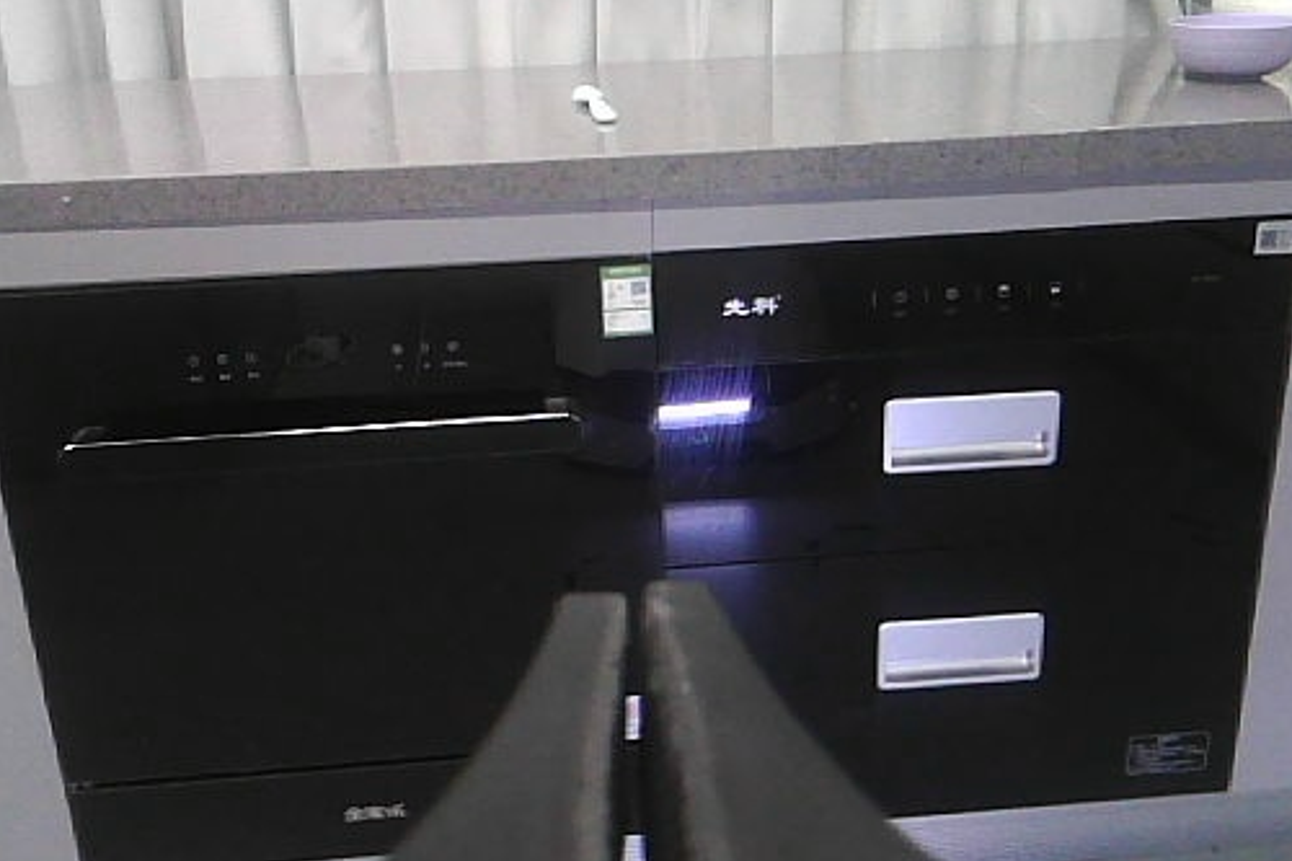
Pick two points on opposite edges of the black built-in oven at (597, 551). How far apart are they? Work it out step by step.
Actual size ≈ 113.0 cm
Endpoints: (23, 584), (1262, 514)
Size in pixels = sqrt((1262 - 23)^2 + (584 - 514)^2) = 1241 px
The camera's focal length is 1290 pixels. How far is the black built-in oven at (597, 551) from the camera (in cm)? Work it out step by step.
Distance from the camera = focal length * actual size / size in pixels = 1290 * 113.0 / 1241 = 117.5 cm
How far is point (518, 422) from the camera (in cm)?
112.3
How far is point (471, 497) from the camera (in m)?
1.171
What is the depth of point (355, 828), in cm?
129.5
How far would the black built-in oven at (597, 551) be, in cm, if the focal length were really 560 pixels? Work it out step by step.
Distance from the camera = focal length * actual size / size in pixels = 560 * 113.0 / 1241 = 51.0 cm
